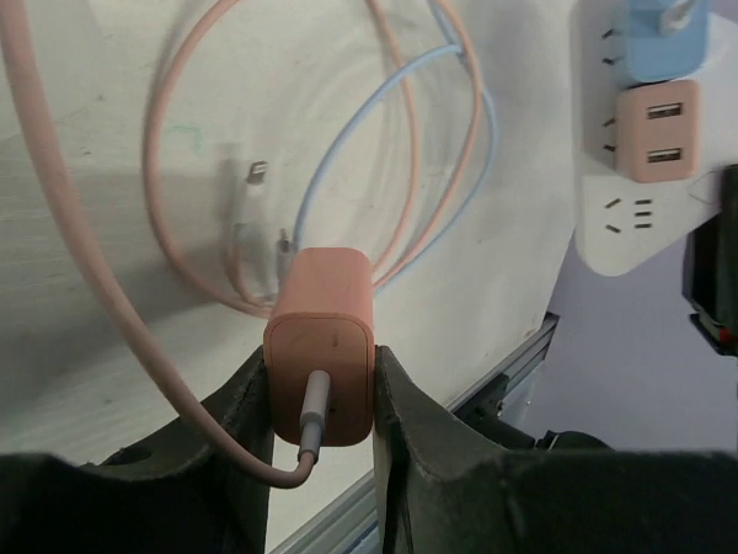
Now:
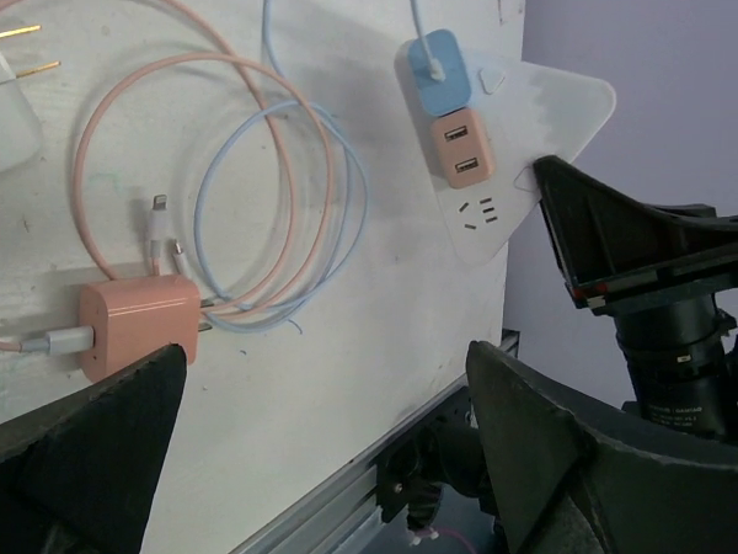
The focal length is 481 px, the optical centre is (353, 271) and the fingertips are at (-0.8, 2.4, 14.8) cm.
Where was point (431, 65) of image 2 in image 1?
[677, 8]
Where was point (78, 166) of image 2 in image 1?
[157, 112]
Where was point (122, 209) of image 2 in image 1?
[203, 176]
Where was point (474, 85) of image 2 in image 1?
[708, 52]
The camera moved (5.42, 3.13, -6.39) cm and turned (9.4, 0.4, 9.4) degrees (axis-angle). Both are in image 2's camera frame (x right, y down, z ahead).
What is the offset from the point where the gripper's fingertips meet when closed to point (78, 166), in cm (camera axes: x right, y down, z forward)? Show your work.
Match in image 1: (157, 112)
Lens distortion: small
Without the rotation = (157, 112) rotated by (-9.4, -0.4, -9.4) degrees = (143, 228)
Disparity in x = 143 − 78 = 65 px
Pixels from centre = 143 − 353 = -210 px
Depth = (focal length × move right − pixels from centre × move ahead) ÷ disparity = (481 × 5.42 − (-210) × (-6.39)) ÷ 65 = (2607.02 − 1341.9) ÷ 65 = 1265.12 ÷ 65 = 19.5 cm
Right of the camera ≈ -11.3 cm
Down from the camera ≈ -4.3 cm
From the fingertips = (right, down, depth) − fingertips = (-11.3, -4.3, 19.5) − (-0.8, 2.4, 14.8) = (-10.5, -6.7, 4.7) cm
If I closed now, would that point be between the fingertips? no
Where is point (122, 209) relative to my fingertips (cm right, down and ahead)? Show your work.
Match in image 1: (203, 176)
Lens distortion: small
Without the rotation = (203, 176) rotated by (-9.4, -0.4, -9.4) degrees = (195, 281)
Disparity in x = 195 − 122 = 73 px
Pixels from centre = 195 − 353 = -158 px
Depth = (focal length × move right − pixels from centre × move ahead) ÷ disparity = (481 × 5.42 − (-158) × (-6.39)) ÷ 73 = (2607.02 − 1009.62) ÷ 73 = 1597.4 ÷ 73 = 21.9 cm
Right of the camera = (x − centre x) × depth ÷ focal length = (122 − 353) × 21.9 ÷ 481 = -10.5 cm
Down from the camera = (y − centre y) × depth ÷ focal length = (209 − 271) × 21.9 ÷ 481 = -2.8 cm
From the fingertips = (right, down, depth) − fingertips = (-10.5, -2.8, 21.9) − (-0.8, 2.4, 14.8) = (-9.7, -5.2, 7.1) cm
If I closed now, would that point be between the fingertips? no
